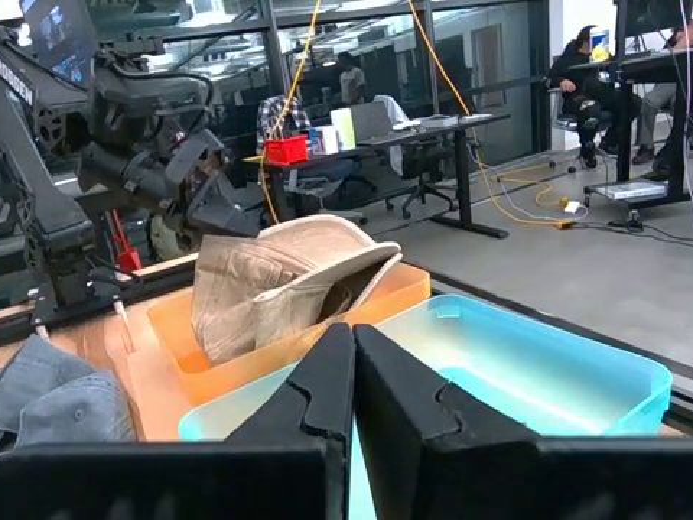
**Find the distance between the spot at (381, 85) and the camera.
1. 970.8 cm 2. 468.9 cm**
2.

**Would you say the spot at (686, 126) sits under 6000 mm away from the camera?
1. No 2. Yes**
2.

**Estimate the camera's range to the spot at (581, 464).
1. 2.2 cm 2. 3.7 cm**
2.

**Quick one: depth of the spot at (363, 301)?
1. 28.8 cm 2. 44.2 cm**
2.

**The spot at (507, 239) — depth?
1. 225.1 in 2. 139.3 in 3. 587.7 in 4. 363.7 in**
2.

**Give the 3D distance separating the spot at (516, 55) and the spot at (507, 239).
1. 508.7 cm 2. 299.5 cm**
2.

